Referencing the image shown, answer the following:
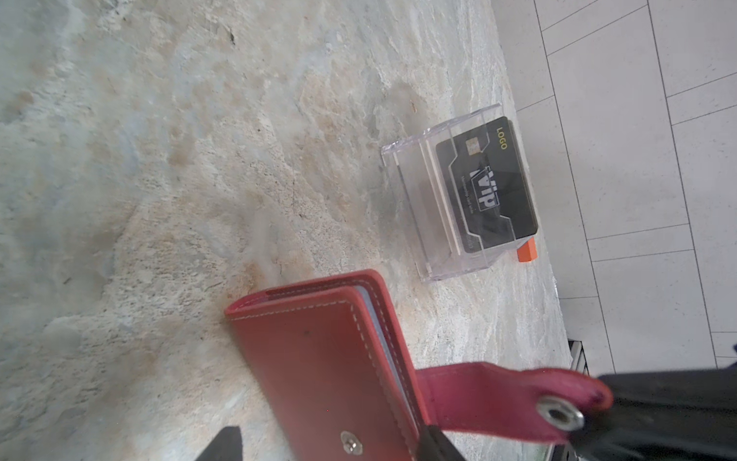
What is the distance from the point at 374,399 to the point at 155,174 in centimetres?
11.3

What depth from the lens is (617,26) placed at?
1.936ft

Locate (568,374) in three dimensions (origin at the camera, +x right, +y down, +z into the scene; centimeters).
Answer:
(5.7, 3.9, 9.9)

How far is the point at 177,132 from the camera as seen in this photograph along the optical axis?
0.130 meters

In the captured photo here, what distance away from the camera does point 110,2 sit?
0.392 feet

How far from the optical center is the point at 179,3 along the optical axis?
142mm

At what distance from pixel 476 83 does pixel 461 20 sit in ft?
0.245

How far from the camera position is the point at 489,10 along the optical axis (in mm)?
559

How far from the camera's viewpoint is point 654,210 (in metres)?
0.599

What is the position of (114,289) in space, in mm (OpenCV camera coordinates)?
(-88, 19, 102)

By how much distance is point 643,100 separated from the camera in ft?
1.921

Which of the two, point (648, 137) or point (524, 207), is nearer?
point (524, 207)

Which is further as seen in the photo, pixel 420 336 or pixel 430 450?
pixel 420 336

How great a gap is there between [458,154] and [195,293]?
0.211 m

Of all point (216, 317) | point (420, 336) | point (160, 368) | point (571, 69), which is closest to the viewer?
point (160, 368)

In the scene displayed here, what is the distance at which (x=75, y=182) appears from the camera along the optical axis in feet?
0.327

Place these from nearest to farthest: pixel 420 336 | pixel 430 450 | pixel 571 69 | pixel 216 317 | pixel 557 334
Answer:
pixel 430 450 < pixel 216 317 < pixel 420 336 < pixel 557 334 < pixel 571 69

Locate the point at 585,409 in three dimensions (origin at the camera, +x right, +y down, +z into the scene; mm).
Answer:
(62, 48, 98)

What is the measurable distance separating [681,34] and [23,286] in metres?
0.780

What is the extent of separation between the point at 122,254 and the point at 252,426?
8.4 centimetres

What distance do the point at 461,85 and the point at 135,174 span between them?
37.5 centimetres

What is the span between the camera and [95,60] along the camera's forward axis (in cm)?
11.2

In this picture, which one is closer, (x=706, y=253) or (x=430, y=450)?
(x=430, y=450)
